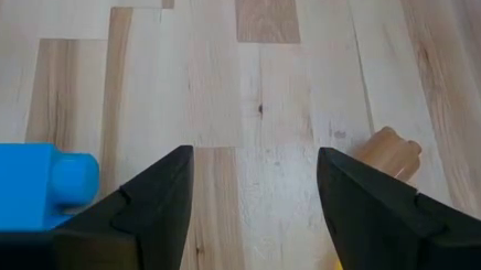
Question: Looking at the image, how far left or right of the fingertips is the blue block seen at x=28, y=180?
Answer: Close to 4.2 in to the left.

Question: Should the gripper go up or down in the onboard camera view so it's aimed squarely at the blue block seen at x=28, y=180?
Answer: Go down to aim at the blue block seen at x=28, y=180.

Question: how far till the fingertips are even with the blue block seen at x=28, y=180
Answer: Roughly 2.1 in.

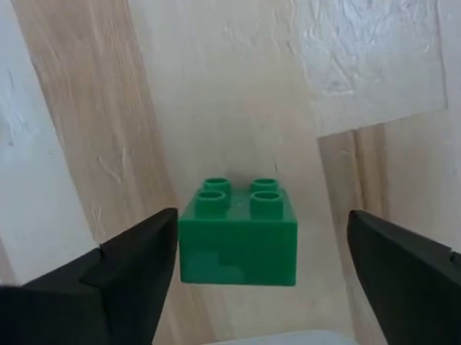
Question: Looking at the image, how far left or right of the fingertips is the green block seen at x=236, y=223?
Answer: Close to 0.4 in to the left.

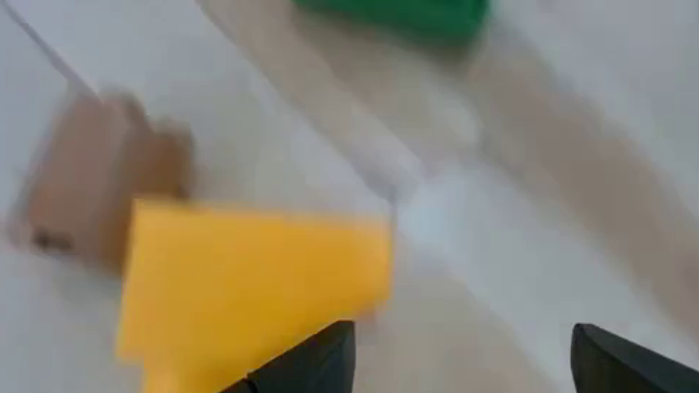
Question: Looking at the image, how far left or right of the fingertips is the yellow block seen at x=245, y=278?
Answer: Close to 2.1 in to the left.

